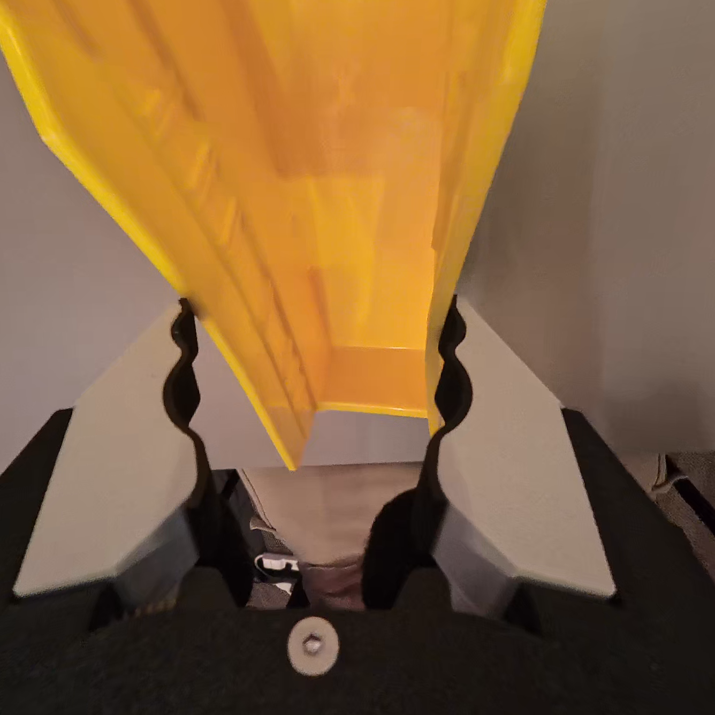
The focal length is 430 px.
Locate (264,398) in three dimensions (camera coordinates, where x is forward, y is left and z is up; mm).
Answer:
(211, 48, -20)

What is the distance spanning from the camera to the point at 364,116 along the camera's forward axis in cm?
20.1

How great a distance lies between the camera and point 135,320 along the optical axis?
18.32 inches

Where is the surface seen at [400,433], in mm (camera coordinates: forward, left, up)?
(502, -45, -85)

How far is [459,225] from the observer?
11.6 cm

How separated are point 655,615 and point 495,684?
0.087 feet

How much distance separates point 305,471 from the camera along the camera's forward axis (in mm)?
615

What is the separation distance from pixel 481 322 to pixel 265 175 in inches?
5.45

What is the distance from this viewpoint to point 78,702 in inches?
1.72

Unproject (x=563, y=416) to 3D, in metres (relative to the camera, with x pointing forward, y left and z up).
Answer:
(0.092, -0.041, -0.012)

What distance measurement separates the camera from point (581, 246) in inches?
15.35

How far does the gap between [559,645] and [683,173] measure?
418 millimetres

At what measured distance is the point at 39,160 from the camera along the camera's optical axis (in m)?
0.391

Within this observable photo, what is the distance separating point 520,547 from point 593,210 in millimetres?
383

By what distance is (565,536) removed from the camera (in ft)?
0.229

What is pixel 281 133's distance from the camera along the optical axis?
0.206m

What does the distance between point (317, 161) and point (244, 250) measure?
0.227ft

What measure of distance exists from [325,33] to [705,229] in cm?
35.5
